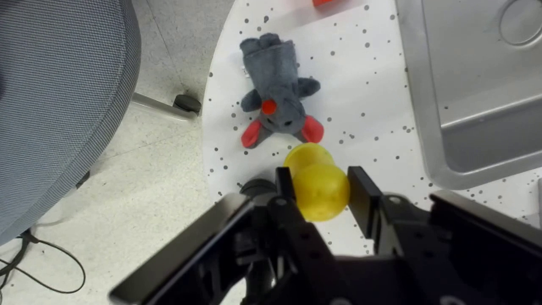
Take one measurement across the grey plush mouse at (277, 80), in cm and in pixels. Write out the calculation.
Real size ~ 5.9 cm
Opposite edges: (274, 34), (282, 133)
Size in pixels = sqrt((282 - 274)**2 + (133 - 34)**2) = 99 px
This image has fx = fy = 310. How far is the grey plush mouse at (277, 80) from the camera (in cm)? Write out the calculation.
Distance = focal length * real size / size in pixels = 310 * 5.9 / 99 = 18.5 cm
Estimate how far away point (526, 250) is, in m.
0.10
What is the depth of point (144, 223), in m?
0.90
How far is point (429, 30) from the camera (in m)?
0.26
